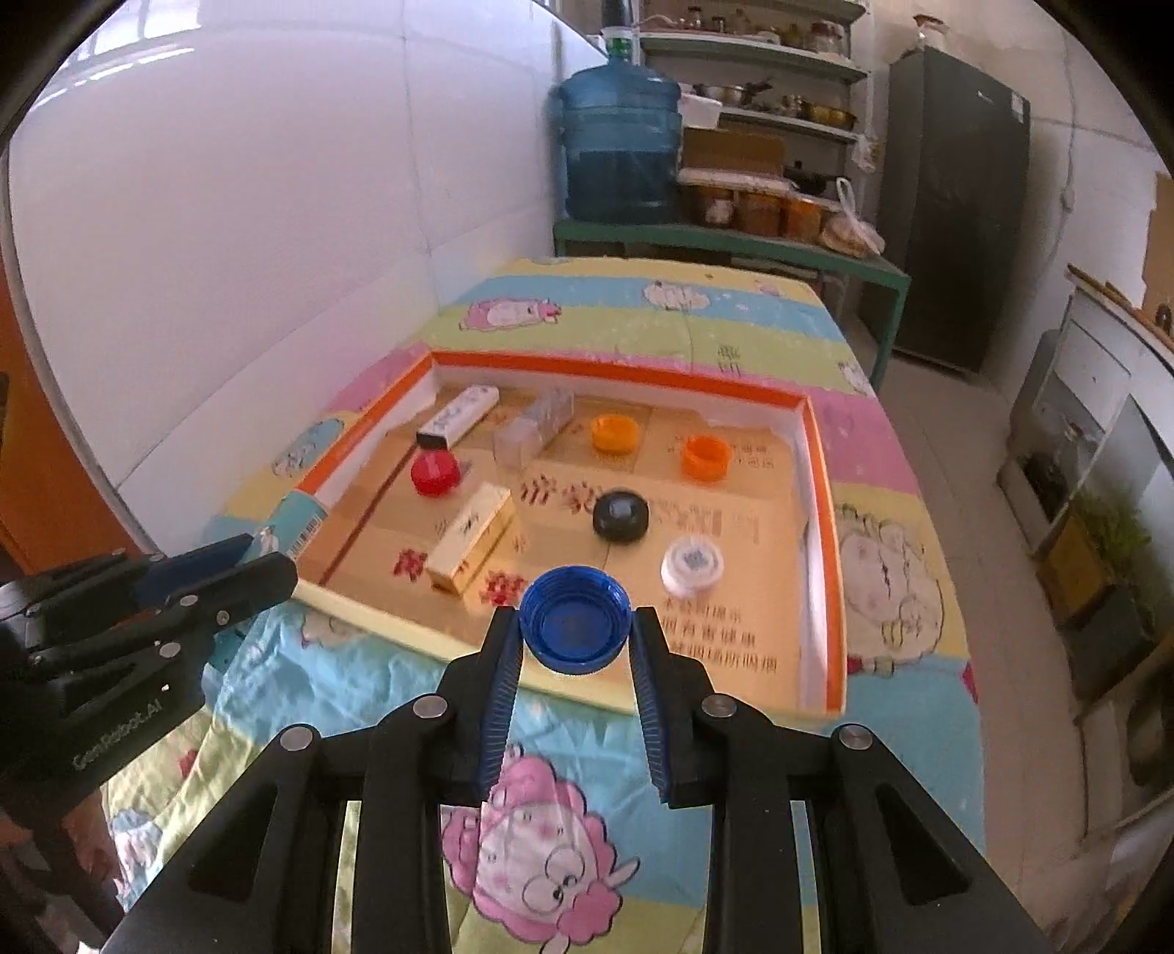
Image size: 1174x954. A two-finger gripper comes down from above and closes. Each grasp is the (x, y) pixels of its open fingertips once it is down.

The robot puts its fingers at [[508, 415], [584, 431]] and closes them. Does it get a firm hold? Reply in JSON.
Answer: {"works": true}

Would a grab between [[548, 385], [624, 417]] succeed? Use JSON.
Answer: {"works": false, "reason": "slips"}

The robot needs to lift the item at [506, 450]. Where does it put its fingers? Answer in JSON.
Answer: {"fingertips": [[497, 424], [574, 451]]}

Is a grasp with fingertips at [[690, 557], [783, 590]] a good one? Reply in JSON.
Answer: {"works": false, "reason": "finger_hits_object"}

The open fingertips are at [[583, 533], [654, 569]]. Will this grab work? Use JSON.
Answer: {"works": false, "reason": "finger_hits_object"}

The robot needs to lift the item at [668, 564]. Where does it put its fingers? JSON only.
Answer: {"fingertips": [[641, 559], [739, 586]]}

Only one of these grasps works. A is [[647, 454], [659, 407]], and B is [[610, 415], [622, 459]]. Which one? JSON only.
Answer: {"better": "B", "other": "misses"}

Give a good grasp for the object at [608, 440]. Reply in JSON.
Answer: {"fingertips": [[576, 434], [653, 437]]}

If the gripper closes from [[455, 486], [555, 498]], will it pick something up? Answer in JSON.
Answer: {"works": false, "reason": "finger_hits_object"}

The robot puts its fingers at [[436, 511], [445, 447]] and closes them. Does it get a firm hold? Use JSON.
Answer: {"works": false, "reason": "blocked"}

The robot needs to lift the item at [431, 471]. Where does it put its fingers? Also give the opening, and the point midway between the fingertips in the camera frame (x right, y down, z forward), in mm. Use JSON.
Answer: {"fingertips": [[411, 503], [460, 454]], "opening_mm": 49, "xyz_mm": [-88, -15, 271]}

